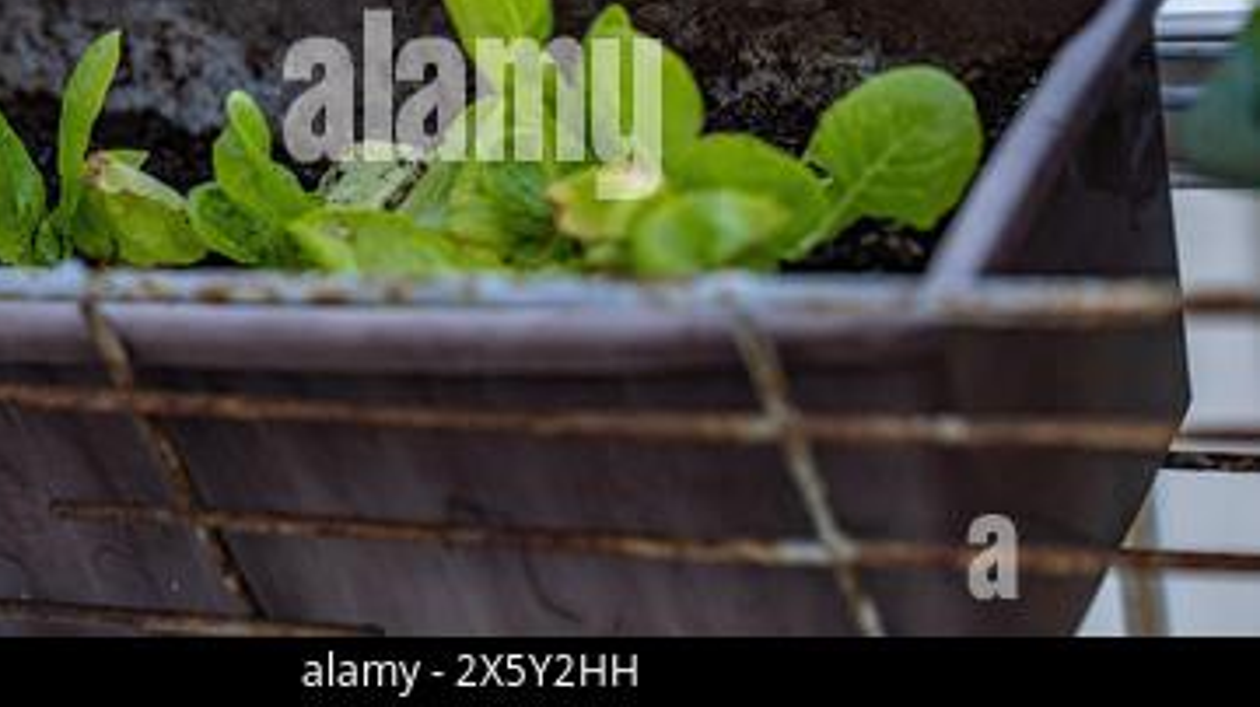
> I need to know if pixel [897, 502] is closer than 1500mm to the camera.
yep
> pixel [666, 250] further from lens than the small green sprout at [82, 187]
nope
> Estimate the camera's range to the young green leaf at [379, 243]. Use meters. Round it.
Roughly 0.85m.
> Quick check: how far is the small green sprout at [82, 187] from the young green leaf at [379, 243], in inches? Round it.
About 5in, straight-line.
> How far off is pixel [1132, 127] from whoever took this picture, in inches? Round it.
Estimated at 35in.
